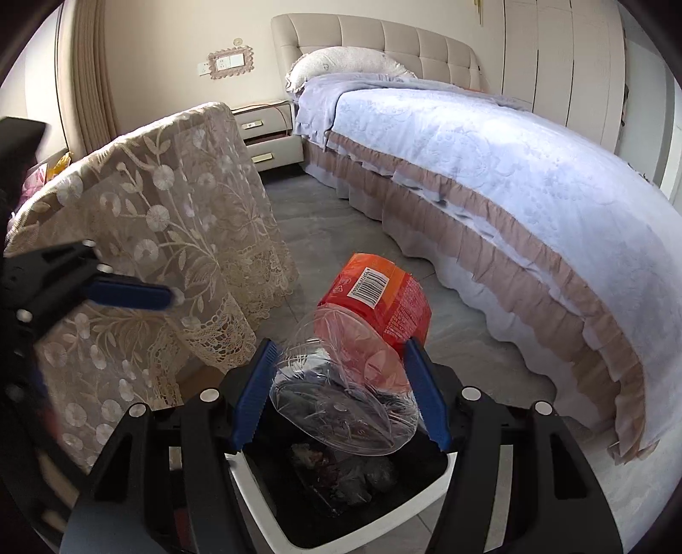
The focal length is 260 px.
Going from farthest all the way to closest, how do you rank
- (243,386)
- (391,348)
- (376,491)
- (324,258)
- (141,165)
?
1. (324,258)
2. (376,491)
3. (141,165)
4. (391,348)
5. (243,386)

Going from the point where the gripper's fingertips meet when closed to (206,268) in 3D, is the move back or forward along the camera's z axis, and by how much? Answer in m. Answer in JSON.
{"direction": "forward", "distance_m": 0.117}

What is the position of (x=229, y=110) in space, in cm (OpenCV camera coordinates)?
(-17.9, -27.3, 33.0)

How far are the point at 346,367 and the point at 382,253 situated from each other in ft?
2.587

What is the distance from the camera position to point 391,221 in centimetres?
86.4

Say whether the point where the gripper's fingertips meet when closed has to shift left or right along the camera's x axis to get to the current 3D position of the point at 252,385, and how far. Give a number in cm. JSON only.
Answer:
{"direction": "left", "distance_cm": 3.1}

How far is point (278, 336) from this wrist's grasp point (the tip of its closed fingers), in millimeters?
562

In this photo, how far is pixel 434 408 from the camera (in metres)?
0.073

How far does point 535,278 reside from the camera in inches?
16.23

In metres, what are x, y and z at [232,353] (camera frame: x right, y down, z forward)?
(-0.133, 0.090, 0.294)

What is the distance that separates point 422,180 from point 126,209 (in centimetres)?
64.1

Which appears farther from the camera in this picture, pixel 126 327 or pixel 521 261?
pixel 521 261

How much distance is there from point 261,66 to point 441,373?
6.015 feet

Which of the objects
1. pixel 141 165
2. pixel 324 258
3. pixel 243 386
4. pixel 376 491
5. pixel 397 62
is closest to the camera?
pixel 243 386

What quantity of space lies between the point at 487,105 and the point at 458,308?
31.77 inches

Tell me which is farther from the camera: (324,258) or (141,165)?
(324,258)

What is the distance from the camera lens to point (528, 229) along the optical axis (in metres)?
0.392

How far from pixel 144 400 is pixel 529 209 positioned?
2.150 feet

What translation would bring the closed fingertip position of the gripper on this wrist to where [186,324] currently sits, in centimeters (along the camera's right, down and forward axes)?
(-16.7, 1.2, 11.6)

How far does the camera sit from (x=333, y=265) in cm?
84.0

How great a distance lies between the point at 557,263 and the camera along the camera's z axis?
34.8cm

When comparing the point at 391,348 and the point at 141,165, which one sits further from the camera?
the point at 141,165

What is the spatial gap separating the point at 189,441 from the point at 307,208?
3.758ft

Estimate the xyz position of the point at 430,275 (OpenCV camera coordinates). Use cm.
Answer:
(27.7, -1.2, 77.2)

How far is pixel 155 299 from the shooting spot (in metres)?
0.125

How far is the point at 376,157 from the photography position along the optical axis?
77.5cm

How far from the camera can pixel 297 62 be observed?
1.076 metres
